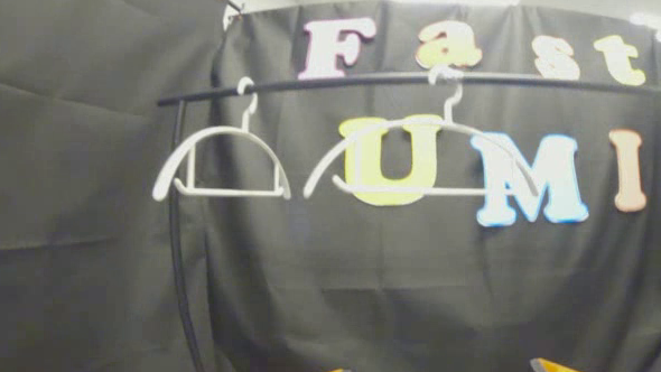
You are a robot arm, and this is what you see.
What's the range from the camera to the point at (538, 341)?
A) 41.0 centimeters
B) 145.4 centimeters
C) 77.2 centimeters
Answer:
C) 77.2 centimeters
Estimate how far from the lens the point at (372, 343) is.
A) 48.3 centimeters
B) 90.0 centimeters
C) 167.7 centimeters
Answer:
B) 90.0 centimeters
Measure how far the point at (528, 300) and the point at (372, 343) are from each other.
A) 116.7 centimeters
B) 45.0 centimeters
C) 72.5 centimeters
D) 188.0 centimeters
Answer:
B) 45.0 centimeters
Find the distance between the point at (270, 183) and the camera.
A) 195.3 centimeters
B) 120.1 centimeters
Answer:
B) 120.1 centimeters
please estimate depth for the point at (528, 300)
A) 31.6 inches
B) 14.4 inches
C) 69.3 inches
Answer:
A) 31.6 inches
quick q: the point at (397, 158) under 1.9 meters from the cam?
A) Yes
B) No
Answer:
A) Yes
